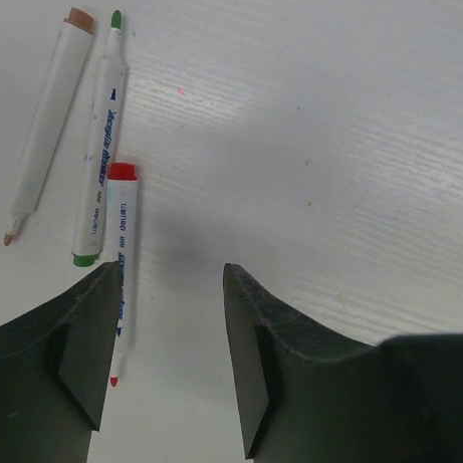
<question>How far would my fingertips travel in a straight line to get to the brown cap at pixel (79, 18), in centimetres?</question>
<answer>Roughly 11 centimetres.</answer>
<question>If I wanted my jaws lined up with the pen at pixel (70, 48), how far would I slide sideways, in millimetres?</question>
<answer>Approximately 43 millimetres left.</answer>
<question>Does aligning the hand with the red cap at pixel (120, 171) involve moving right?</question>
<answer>no</answer>
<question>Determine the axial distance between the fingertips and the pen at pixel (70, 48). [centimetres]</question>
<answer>I'd say 8 centimetres.</answer>
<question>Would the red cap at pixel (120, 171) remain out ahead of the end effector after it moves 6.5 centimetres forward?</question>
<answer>no</answer>
